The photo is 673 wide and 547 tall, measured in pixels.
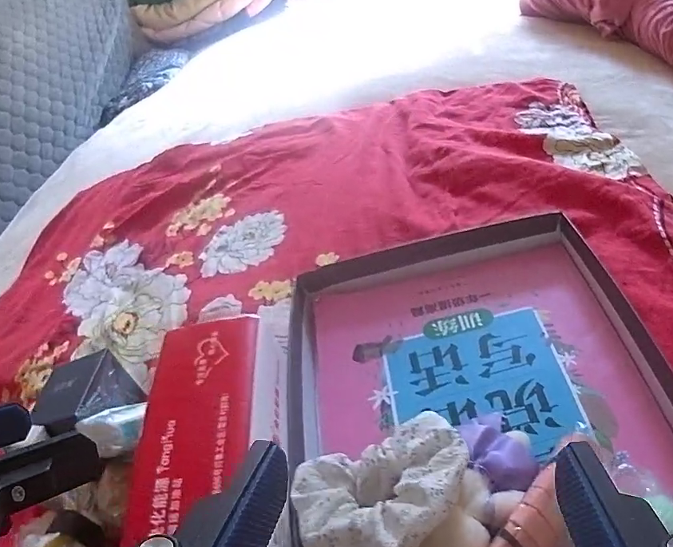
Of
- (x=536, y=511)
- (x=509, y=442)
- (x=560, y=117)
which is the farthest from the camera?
(x=560, y=117)

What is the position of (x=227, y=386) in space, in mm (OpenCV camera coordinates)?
(-61, 60, 260)

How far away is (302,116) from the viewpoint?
78.6 cm

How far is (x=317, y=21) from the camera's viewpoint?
1466 mm

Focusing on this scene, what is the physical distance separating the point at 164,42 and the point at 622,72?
1.724m

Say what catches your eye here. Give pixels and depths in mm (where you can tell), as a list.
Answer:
- shallow grey box lid [643, 317]
- cream plush [460, 540]: 193 mm
- purple scrunchie [499, 451]: 225 mm
- white floral scrunchie [384, 503]: 202 mm
- pink carrot toy [520, 540]: 185 mm

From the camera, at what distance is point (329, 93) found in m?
0.839

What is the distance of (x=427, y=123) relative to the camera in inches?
23.82

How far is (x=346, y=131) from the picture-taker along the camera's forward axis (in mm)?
674

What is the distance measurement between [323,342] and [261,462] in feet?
0.857

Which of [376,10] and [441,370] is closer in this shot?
[441,370]

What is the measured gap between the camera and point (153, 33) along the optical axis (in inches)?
69.01

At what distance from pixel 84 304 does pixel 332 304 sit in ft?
1.151

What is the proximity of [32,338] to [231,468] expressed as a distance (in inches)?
18.03

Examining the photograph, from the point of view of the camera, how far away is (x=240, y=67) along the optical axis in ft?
4.042

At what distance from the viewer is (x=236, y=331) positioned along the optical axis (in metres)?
0.293

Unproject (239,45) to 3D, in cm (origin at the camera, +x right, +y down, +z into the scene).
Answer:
(-35.0, -76.6, 152.3)

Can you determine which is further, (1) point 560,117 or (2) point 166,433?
(1) point 560,117
